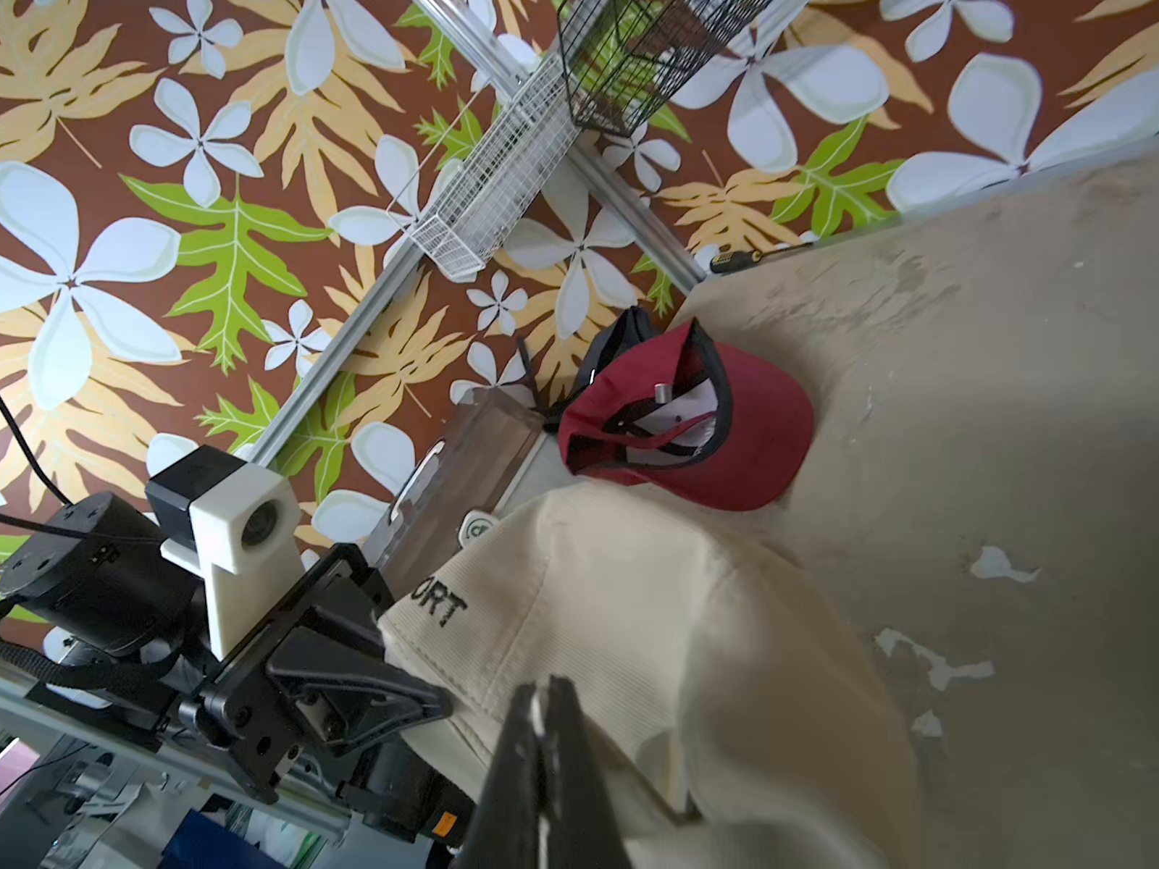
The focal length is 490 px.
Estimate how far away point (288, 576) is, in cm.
24.5
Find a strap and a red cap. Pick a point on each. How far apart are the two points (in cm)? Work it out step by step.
Strap: pixel (120, 674), depth ≈ 28.1 cm
Red cap: pixel (714, 439), depth ≈ 50.2 cm
Gap across the image ≈ 44.2 cm
Depth gap = 50.2 - 28.1 = 22.1 cm
Distance = √(gap across the image² + depth gap²) = √(44.2² + 22.1²) = 49.4 cm
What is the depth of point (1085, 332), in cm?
32.5
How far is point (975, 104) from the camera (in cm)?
43.9
